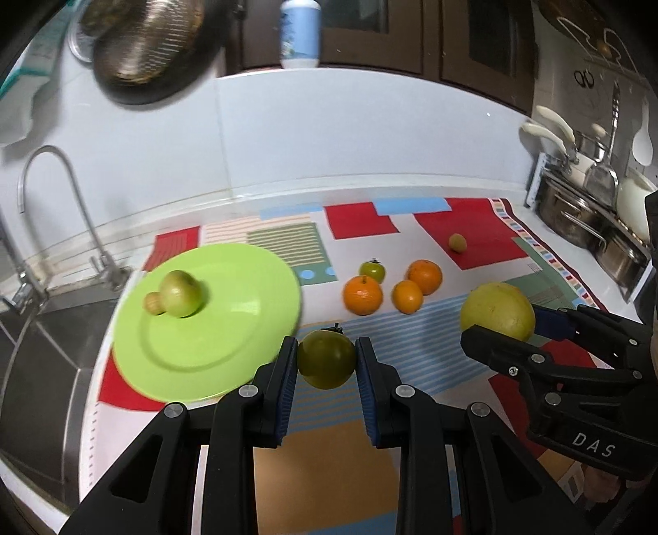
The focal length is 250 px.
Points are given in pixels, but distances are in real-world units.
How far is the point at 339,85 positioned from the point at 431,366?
1.303ft

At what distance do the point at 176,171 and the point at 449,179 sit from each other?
51.4 cm

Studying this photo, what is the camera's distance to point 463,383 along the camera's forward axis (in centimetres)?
19.2

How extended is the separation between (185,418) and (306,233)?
332 mm

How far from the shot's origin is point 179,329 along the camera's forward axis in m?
0.234

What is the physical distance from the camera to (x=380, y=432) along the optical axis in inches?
2.58

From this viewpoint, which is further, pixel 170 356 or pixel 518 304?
pixel 170 356

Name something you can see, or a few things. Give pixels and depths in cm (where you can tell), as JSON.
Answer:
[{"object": "small dark-green tomato", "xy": [327, 359], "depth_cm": 10.9}, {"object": "lime-green plate", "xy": [230, 329], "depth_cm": 23.7}, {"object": "green apple", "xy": [181, 294], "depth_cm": 22.5}, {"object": "sink", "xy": [50, 329]}]

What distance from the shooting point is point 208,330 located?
0.235 meters

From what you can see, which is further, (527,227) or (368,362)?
(527,227)

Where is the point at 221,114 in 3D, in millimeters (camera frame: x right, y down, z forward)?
(-155, -246, 295)

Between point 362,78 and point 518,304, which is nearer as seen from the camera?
point 518,304

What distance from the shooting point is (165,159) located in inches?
12.25

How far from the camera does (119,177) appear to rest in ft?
0.971

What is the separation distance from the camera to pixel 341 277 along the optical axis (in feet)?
0.992

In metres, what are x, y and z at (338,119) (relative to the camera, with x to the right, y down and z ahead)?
(0.020, -0.254, 0.343)

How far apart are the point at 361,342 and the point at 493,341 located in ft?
0.229

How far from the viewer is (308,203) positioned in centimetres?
41.3
